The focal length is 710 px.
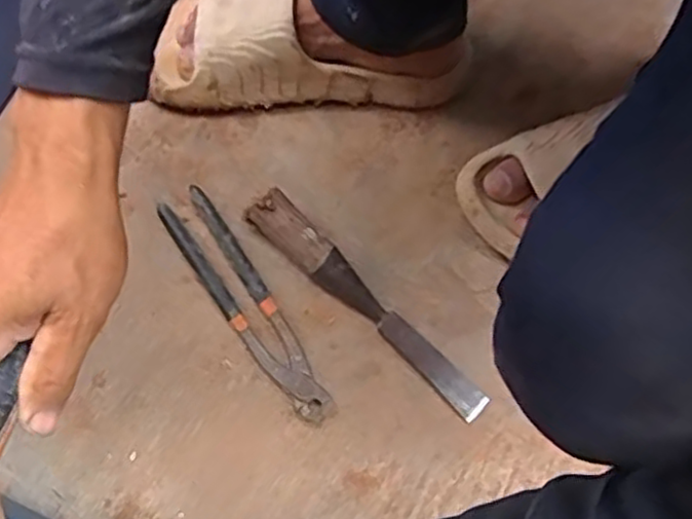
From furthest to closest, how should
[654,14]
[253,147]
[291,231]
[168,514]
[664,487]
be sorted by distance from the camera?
[654,14] > [253,147] > [291,231] > [168,514] > [664,487]

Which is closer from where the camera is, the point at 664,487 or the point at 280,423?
the point at 664,487

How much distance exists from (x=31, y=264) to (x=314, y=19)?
0.373 meters

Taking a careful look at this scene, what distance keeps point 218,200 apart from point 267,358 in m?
0.152

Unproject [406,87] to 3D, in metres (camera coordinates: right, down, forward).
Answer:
(0.045, -0.142, 0.661)

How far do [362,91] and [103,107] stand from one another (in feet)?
1.194

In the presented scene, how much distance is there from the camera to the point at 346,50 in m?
0.633

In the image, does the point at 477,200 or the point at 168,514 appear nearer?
the point at 168,514

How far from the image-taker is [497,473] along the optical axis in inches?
22.92

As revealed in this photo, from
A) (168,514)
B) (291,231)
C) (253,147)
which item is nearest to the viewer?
(168,514)

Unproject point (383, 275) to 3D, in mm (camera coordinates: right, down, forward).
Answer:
(28, 17, 626)

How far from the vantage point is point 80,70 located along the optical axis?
1.037ft

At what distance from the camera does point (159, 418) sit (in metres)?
0.546

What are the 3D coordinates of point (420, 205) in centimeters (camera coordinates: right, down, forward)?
(5.9, -4.3, 65.4)

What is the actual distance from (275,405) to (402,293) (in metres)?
0.145

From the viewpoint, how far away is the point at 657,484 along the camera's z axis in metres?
0.276

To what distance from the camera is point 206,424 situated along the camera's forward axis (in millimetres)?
549

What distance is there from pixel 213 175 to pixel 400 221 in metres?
0.169

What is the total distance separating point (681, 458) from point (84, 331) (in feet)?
0.830

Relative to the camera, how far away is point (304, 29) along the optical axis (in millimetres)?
612

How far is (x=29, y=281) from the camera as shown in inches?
12.08

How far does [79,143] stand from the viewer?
12.59 inches

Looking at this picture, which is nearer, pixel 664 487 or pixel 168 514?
pixel 664 487
